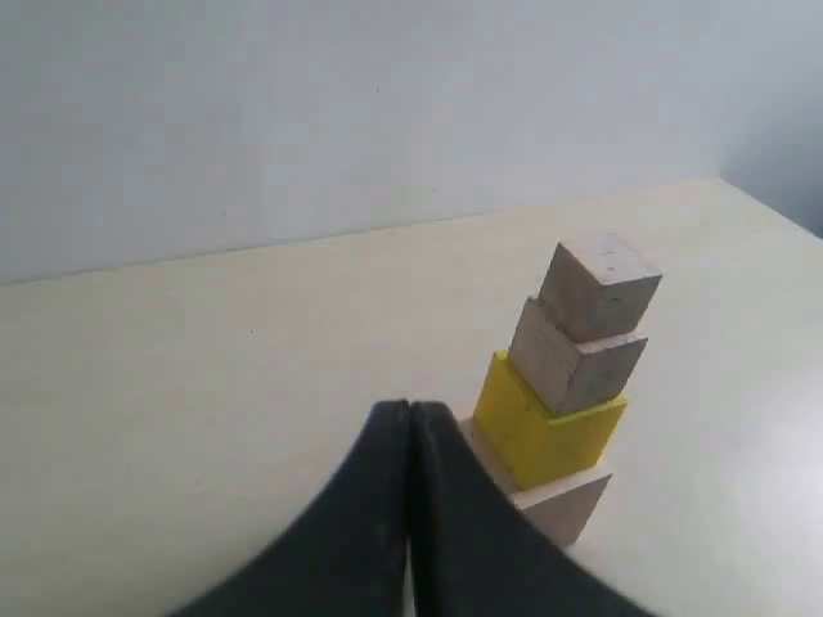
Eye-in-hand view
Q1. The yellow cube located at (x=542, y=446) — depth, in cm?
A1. approximately 36.1 cm

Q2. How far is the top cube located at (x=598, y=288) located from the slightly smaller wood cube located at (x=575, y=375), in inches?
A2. approximately 2.0 in

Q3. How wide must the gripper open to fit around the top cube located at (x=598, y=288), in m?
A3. approximately 0.054 m

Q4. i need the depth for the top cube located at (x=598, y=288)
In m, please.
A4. approximately 0.311 m

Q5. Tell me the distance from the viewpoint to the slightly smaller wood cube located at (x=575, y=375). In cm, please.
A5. approximately 33.4 cm

